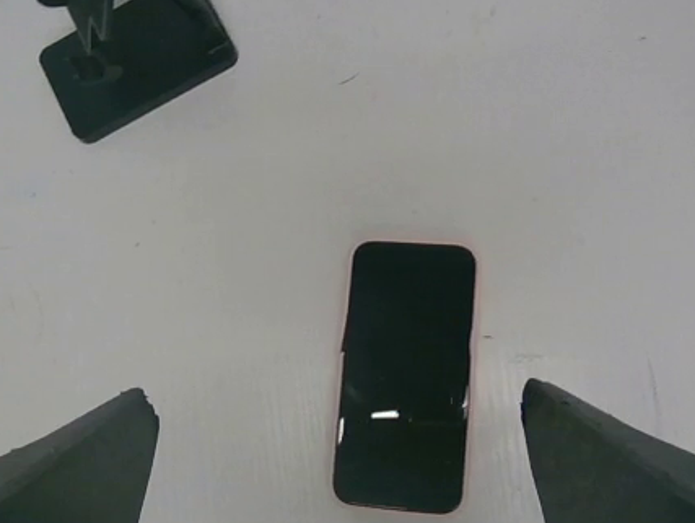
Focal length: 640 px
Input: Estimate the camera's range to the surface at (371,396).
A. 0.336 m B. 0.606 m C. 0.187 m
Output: A. 0.336 m
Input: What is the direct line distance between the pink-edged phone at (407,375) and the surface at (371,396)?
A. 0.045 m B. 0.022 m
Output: B. 0.022 m
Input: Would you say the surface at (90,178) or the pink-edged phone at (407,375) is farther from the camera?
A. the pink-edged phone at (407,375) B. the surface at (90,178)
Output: B. the surface at (90,178)
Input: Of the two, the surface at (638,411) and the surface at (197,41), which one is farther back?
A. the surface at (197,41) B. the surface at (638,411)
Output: A. the surface at (197,41)
